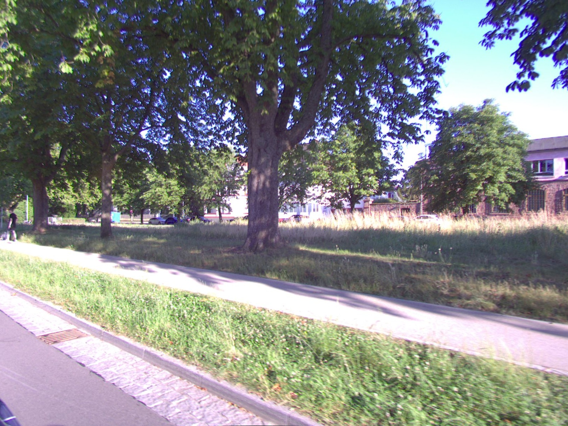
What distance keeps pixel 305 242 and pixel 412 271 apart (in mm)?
7453

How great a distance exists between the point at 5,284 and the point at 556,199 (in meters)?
44.7

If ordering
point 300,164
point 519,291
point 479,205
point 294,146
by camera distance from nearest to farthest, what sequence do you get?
point 519,291 < point 294,146 < point 300,164 < point 479,205

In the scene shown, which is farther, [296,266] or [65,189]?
[65,189]

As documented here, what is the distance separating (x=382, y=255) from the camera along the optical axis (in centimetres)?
1245

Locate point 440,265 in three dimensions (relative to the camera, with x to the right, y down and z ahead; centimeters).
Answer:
(397, 130, 931)

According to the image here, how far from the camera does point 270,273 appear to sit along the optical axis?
8547 mm

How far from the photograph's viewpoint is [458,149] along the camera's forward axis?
28223 mm

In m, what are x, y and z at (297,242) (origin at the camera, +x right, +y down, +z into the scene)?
(0.52, 1.20, 14.63)

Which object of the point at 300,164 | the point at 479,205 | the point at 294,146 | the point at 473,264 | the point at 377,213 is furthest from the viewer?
the point at 377,213

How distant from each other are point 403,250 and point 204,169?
12.1 meters

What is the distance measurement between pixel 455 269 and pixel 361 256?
130 inches

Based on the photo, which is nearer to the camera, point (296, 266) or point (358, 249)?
point (296, 266)

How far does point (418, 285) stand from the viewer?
6843mm

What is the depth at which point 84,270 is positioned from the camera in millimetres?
10560

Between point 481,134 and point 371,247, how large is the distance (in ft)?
62.4

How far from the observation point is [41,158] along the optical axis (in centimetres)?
2230

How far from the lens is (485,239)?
14606mm

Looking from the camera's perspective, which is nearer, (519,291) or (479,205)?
(519,291)

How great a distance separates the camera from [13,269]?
10.9m

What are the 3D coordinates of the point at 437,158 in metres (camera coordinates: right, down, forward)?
(13.34, -4.61, 31.84)

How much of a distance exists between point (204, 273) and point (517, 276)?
7.18 metres

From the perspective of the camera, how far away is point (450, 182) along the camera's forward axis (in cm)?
2908
